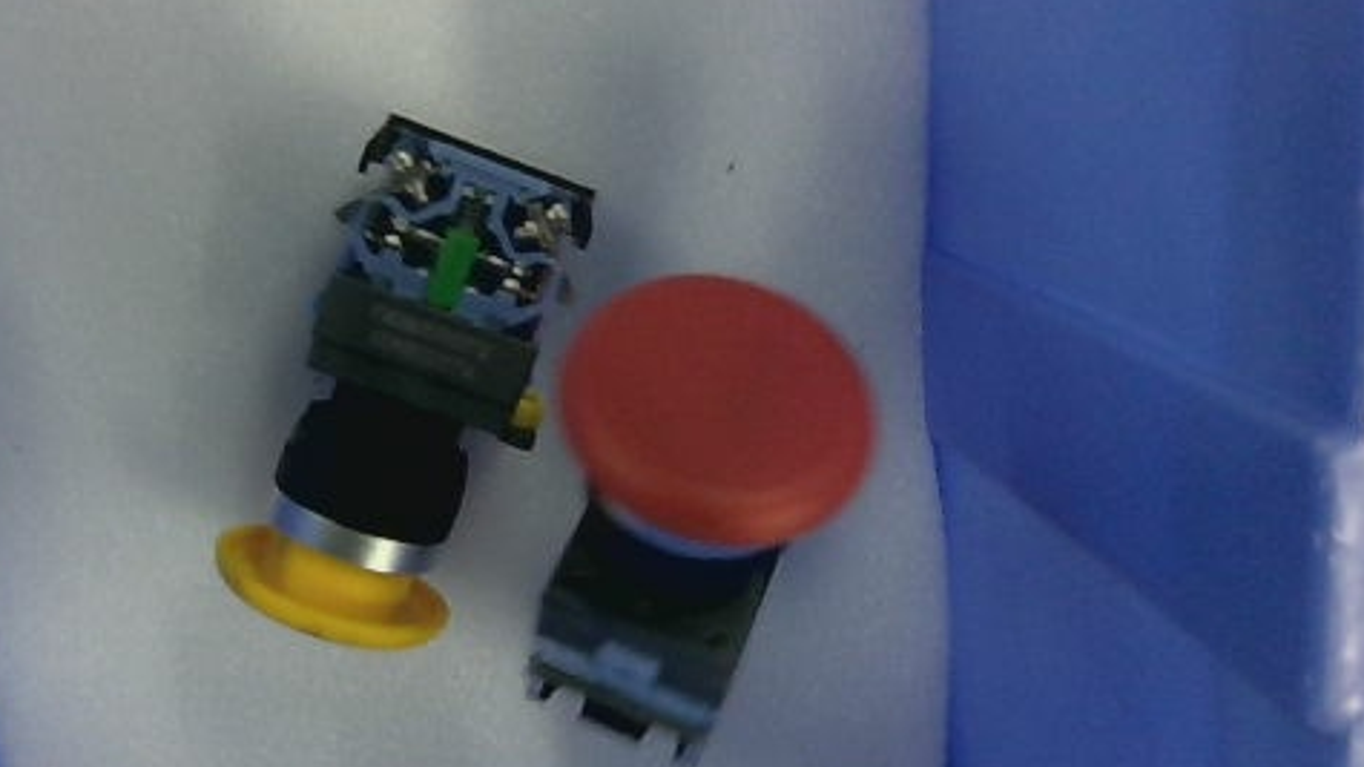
| the red-capped button_width (millimetres) | 45 |
| camera-to-red-capped button distance (millimetres) | 187 |
